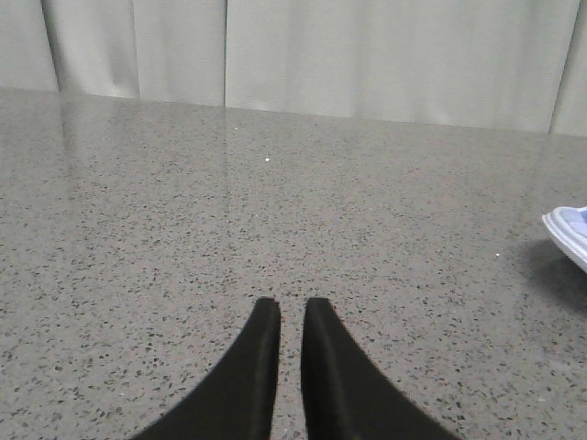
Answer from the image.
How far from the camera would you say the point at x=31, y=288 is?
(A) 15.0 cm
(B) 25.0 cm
(B) 25.0 cm
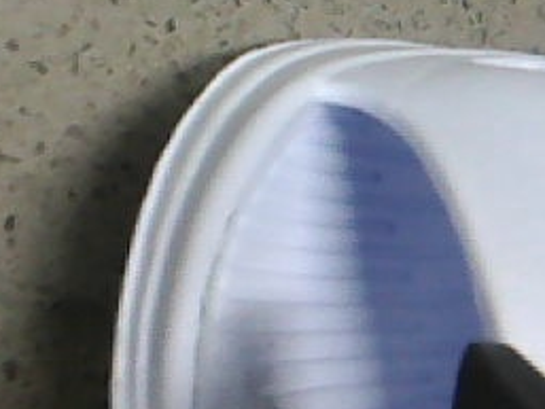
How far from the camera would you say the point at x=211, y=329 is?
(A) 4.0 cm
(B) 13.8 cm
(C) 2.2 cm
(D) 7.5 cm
(B) 13.8 cm
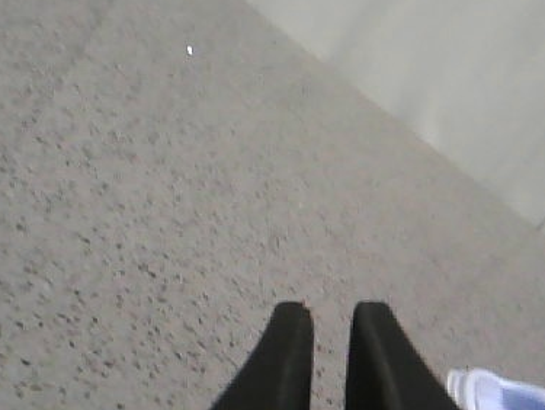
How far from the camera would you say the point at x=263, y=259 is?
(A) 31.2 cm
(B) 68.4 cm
(A) 31.2 cm
